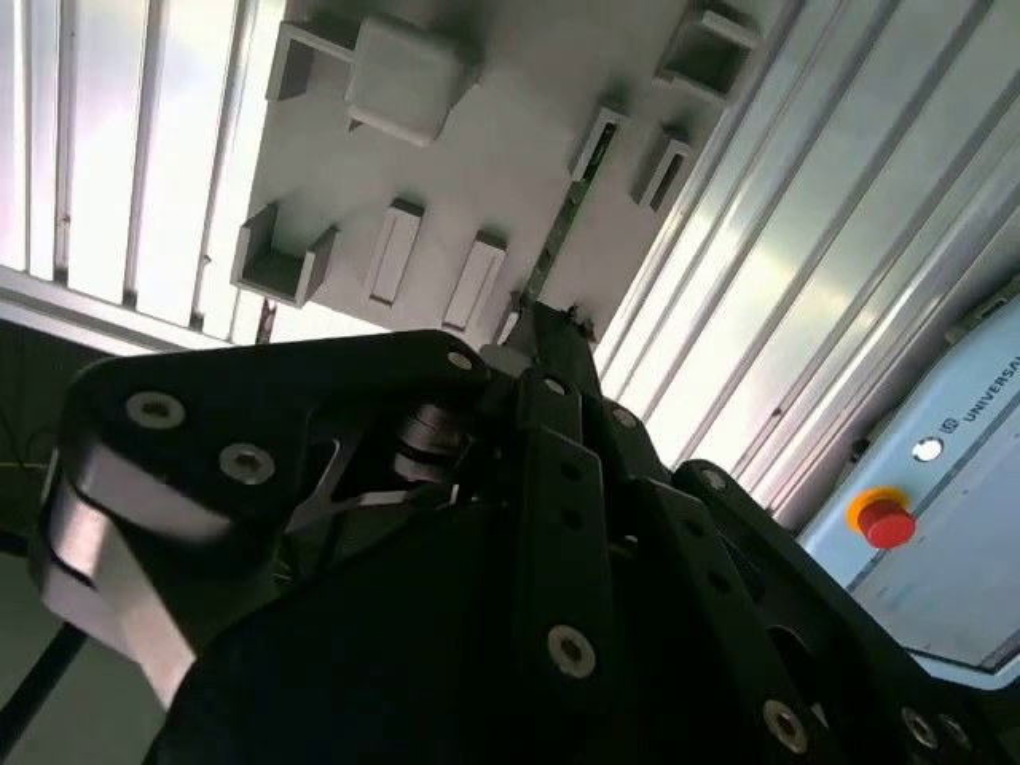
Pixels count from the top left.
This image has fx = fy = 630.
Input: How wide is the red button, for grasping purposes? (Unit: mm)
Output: 29
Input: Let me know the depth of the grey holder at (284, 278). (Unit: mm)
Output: 331
